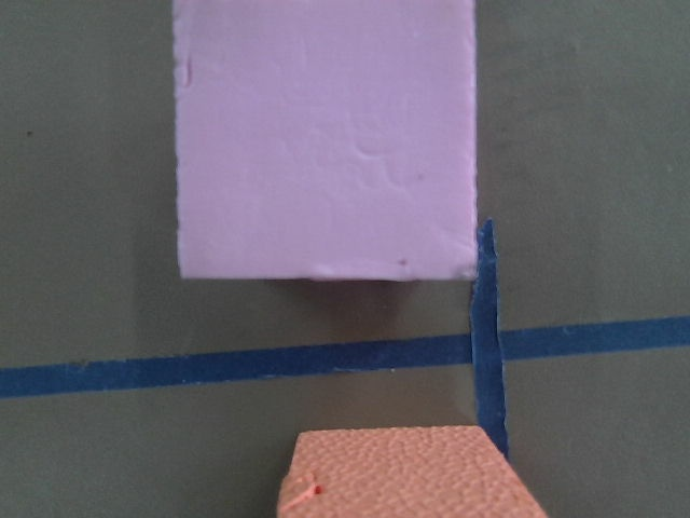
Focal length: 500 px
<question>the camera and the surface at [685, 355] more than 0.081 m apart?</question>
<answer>yes</answer>
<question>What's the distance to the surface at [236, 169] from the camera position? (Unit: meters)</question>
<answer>about 0.10 m</answer>
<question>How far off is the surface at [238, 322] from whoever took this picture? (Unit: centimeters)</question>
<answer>about 16 cm</answer>
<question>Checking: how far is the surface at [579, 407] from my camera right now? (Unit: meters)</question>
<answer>about 0.16 m</answer>
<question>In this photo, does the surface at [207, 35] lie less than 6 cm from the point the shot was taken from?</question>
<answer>no</answer>
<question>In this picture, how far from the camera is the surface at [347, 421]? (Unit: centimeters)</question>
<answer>about 17 cm</answer>
